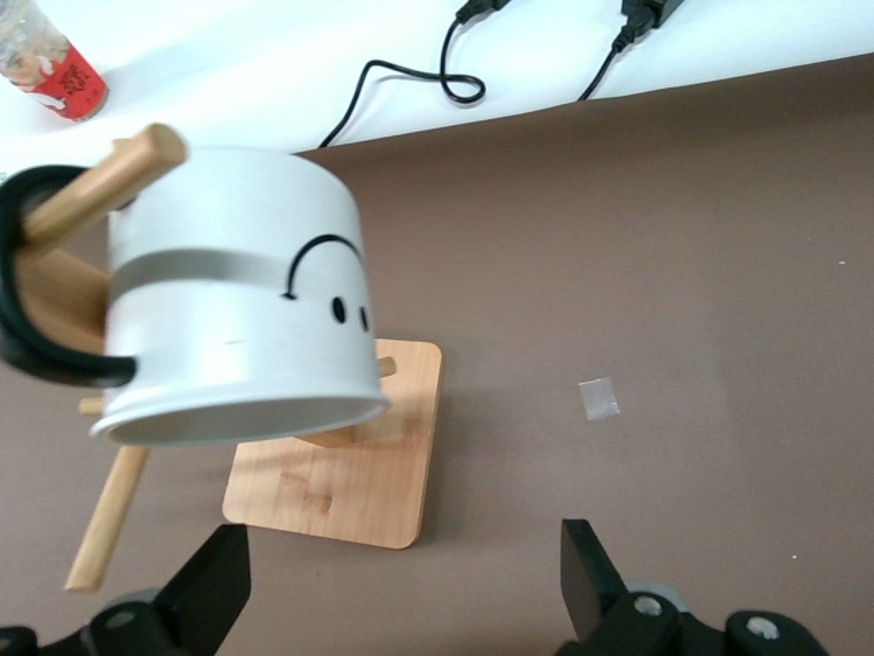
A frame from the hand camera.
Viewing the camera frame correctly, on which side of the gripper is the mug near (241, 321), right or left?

left

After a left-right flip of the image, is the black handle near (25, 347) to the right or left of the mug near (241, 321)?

right

